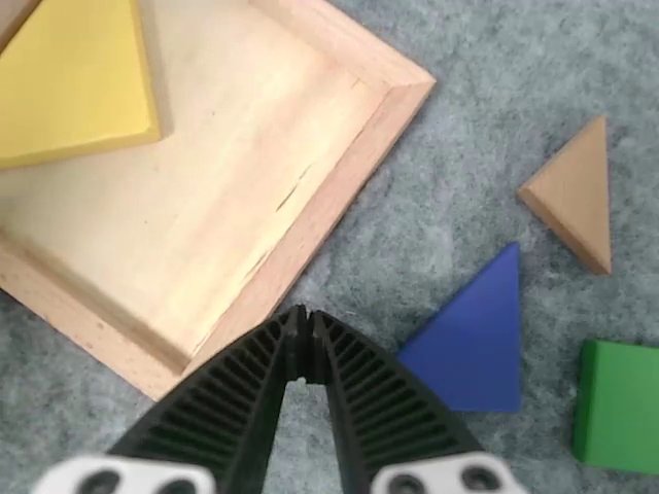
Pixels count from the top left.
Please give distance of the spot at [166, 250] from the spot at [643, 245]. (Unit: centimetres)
I'd say 14.7 centimetres.
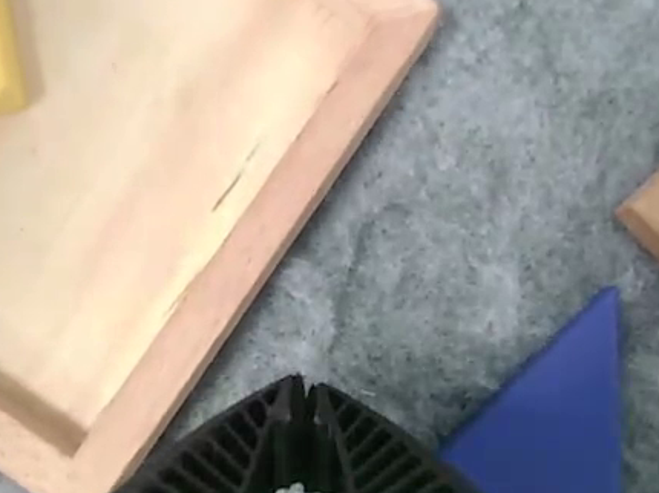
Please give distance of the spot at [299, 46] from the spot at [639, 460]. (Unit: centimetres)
I'd say 11.0 centimetres.
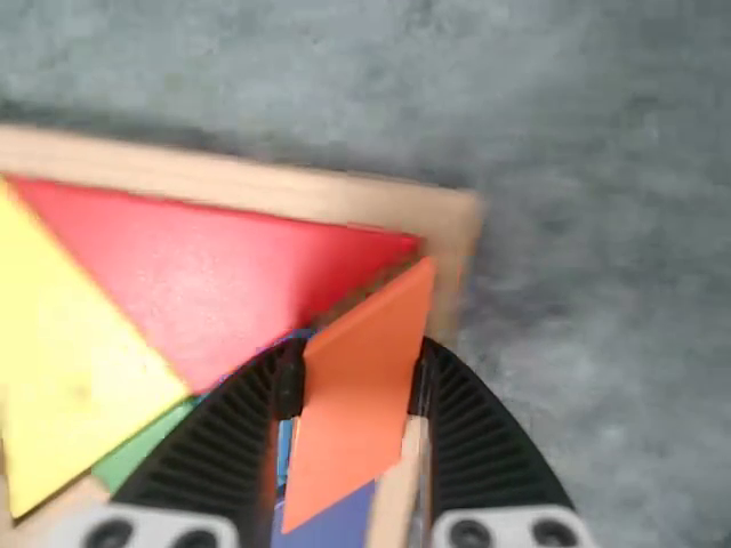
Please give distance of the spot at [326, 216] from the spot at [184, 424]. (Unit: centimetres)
I'd say 5.3 centimetres.
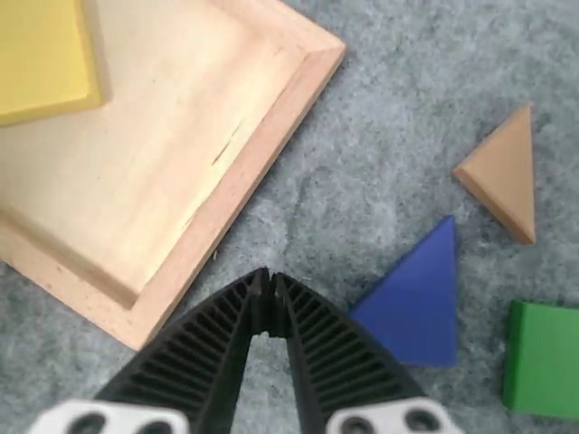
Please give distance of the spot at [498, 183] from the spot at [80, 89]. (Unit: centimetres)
I'd say 14.6 centimetres.
